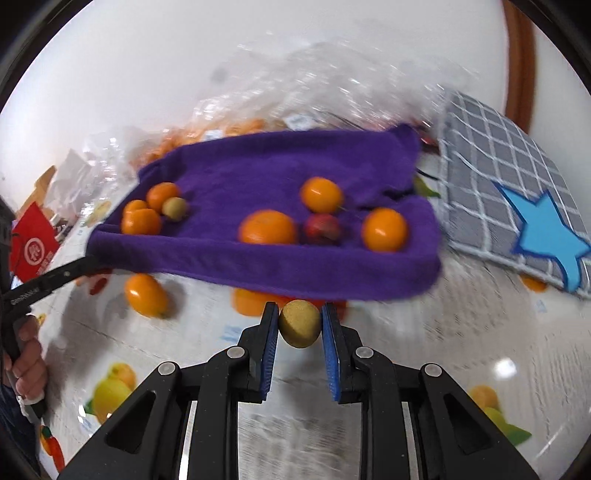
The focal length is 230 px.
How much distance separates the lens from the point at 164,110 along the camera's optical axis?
0.394 m

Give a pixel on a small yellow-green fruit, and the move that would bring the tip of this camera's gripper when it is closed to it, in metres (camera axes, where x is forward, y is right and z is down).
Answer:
(299, 323), offset (-0.023, -0.001, -0.002)

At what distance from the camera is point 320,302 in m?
0.146

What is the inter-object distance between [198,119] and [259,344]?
1.452 feet

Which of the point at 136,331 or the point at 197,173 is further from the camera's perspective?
the point at 197,173

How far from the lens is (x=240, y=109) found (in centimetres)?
34.6

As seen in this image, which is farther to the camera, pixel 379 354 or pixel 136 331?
pixel 136 331

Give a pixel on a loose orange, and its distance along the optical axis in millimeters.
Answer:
[146,295], 139 millimeters

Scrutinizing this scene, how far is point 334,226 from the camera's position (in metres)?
0.157

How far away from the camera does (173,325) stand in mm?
146

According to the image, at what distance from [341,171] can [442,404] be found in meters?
0.242

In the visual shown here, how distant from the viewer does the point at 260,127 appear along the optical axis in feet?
1.089

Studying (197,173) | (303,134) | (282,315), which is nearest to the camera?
(282,315)

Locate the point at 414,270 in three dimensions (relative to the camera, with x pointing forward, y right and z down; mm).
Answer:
(119, 66, 11)

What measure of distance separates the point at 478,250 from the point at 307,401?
0.529ft

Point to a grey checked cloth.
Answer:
[495, 159]

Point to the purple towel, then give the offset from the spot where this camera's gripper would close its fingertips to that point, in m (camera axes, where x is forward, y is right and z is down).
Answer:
(281, 177), offset (0.118, -0.022, -0.119)

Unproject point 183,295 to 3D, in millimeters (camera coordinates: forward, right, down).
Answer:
(164, -94, 36)

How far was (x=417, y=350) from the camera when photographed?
0.115 meters

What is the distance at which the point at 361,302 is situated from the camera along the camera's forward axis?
14.4cm
